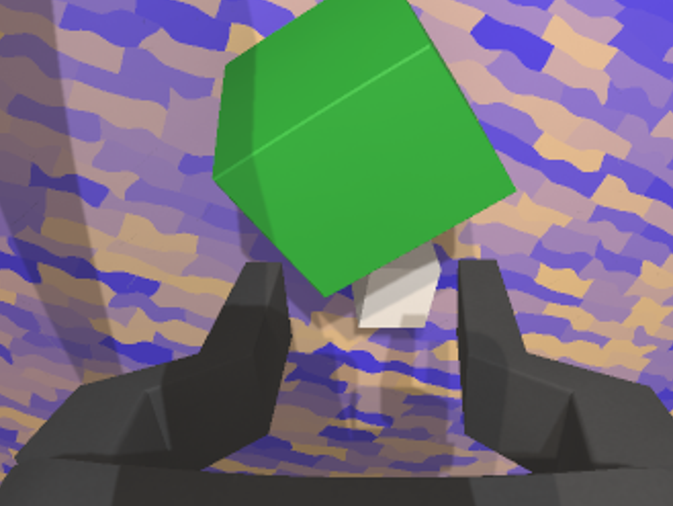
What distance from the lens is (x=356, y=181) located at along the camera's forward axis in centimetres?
14.3

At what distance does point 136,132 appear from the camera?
0.20m

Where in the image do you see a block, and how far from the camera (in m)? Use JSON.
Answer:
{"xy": [352, 138], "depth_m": 0.136}

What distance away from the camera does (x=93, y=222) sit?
21.5 cm

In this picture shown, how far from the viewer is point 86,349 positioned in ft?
0.83

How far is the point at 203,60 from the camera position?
0.602 feet

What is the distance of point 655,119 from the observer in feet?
0.69

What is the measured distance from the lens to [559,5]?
0.595 feet
